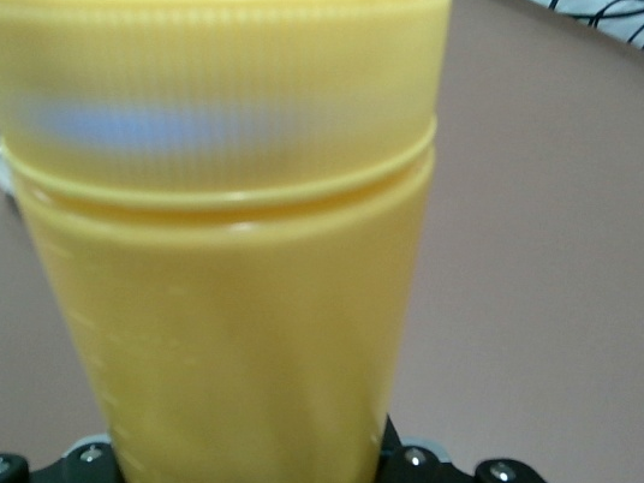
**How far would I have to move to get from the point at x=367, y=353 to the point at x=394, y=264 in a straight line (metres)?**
around 0.028 m

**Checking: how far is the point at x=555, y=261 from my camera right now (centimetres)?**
around 26.7 cm

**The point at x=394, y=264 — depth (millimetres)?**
around 113 mm

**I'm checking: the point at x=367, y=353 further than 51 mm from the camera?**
yes

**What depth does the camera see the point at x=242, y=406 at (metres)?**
around 0.078 m

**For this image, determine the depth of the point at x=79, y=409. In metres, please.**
around 0.234 m

